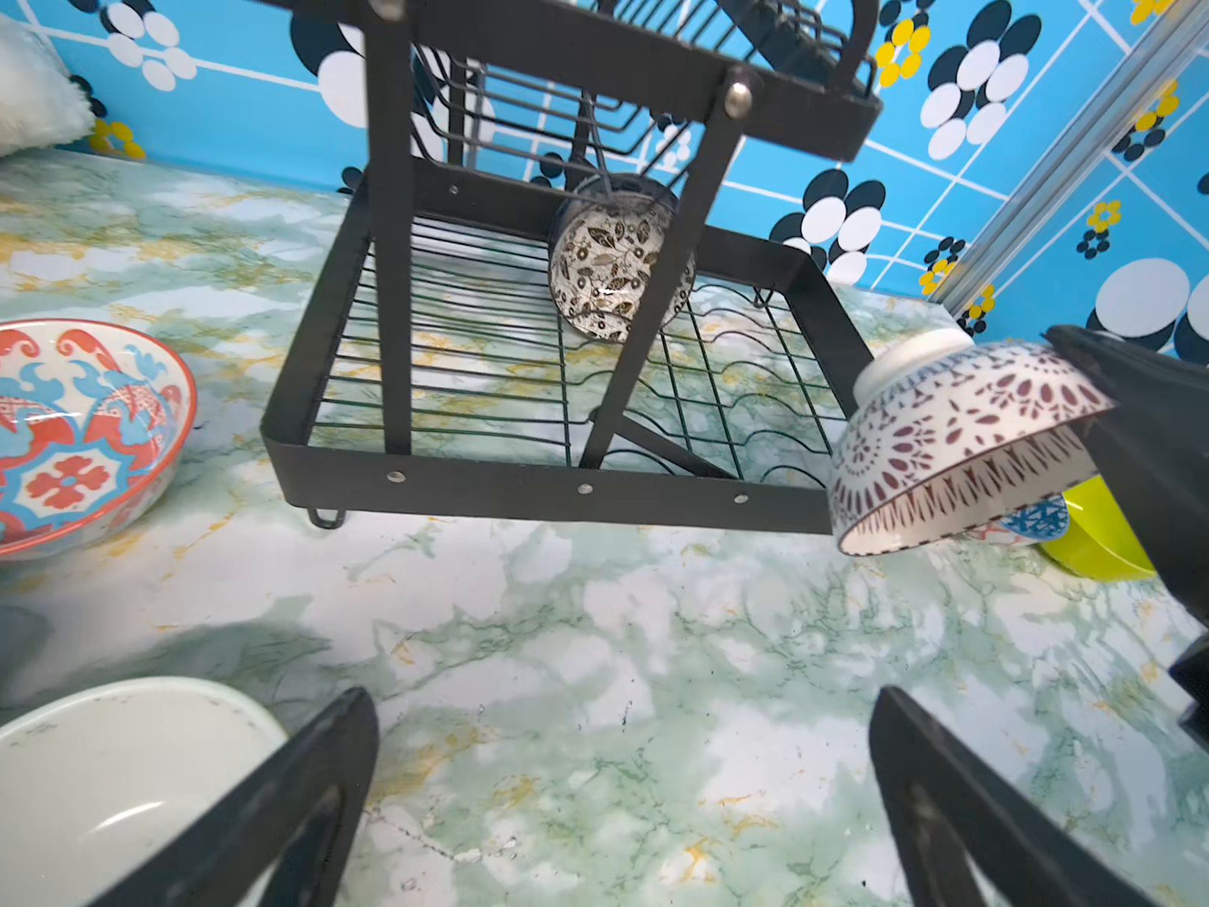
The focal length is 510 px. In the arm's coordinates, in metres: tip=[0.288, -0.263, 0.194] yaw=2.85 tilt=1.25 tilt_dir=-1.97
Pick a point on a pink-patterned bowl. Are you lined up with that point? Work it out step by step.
Pink-patterned bowl: at (27, 423)
Going straight down, the gripper lands at: (487, 843)
Gap right in the image ≈ -0.258 m
Gap up in the image ≈ 0.150 m
Image right, in the arm's axes = (cos(yaw), sin(yaw)) = (cos(2.85), sin(2.85)) = (-0.958, 0.287)
Image up, in the arm's axes = (-sin(yaw), cos(yaw)) = (-0.287, -0.958)
Move = gap right * image right + gap up * image up = -0.258 * (-0.958, 0.287) + 0.150 * (-0.287, -0.958) = (0.204, -0.218) m
Target = tip + move = (0.288, -0.263) + (0.204, -0.218) = (0.492, -0.481) m
Length of the move = sqrt(0.204^2 + (-0.218)^2) = 0.299 m
Lined up (within 0.02 m)? 0.299 >= 0.02, so no
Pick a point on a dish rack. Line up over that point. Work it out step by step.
Dish rack: at (446, 401)
Going straight down, the gripper lands at: (487, 843)
Gap right in the image ≈ -0.068 m
Gap up in the image ≈ 0.231 m
Image right, in the arm's axes = (cos(yaw), sin(yaw)) = (cos(2.85), sin(2.85)) = (-0.958, 0.287)
Image up, in the arm's axes = (-sin(yaw), cos(yaw)) = (-0.287, -0.958)
Move = gap right * image right + gap up * image up = -0.068 * (-0.958, 0.287) + 0.231 * (-0.287, -0.958) = (-0.001, -0.241) m
Target = tip + move = (0.288, -0.263) + (-0.001, -0.241) = (0.287, -0.504) m
Length of the move = sqrt((-0.001)^2 + (-0.241)^2) = 0.241 m
Already lined up (within 0.02 m)? 0.241 >= 0.02, so no
